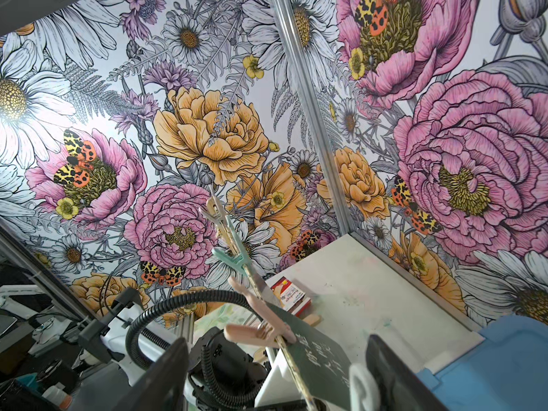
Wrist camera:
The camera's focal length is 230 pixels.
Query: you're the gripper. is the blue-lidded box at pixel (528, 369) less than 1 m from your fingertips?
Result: Yes
